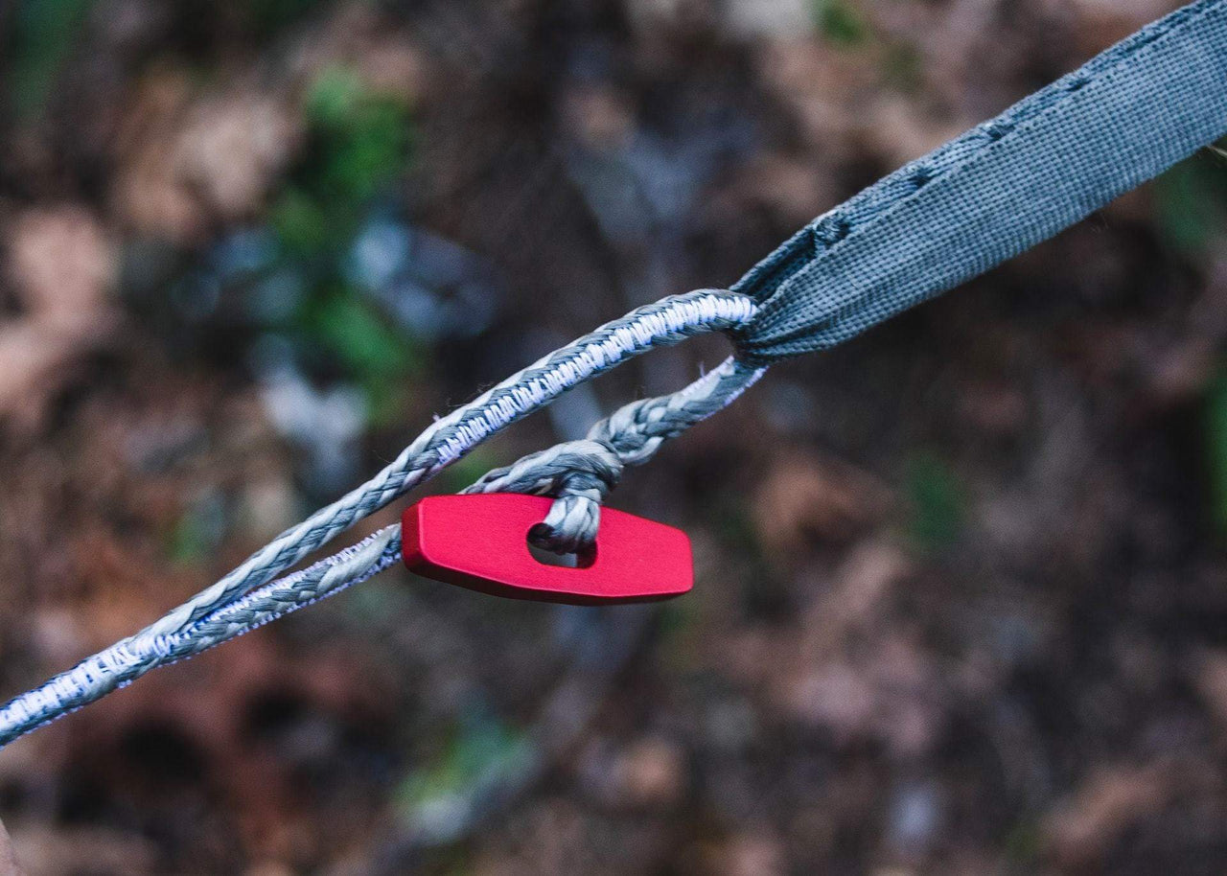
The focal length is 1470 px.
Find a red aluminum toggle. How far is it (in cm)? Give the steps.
Pixel: (520, 574)
Edge pixels: (402, 533), (693, 572)
Size in pixels = √((693 − 402)² + (572 − 533)²) = 294 px
True size ≈ 3.8 cm
Distance = focal length × true size ÷ size in pixels = 1470 × 3.8 ÷ 294 = 19.0 cm
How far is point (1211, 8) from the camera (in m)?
0.198
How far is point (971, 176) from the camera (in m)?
0.197
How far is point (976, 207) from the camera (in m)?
0.197
